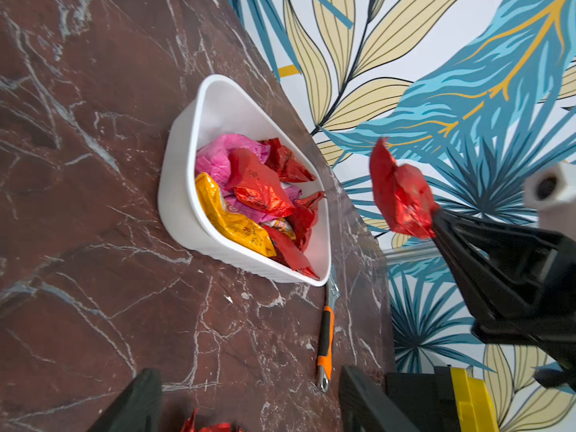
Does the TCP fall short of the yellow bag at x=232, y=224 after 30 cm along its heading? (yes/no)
No
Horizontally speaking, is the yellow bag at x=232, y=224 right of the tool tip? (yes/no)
No
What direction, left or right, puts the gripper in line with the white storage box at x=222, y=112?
left
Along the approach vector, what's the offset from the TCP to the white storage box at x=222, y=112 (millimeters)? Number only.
251
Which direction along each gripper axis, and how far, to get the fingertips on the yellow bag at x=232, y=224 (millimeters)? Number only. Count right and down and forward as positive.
[-15, 22, 156]
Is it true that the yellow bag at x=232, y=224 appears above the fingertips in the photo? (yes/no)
Yes
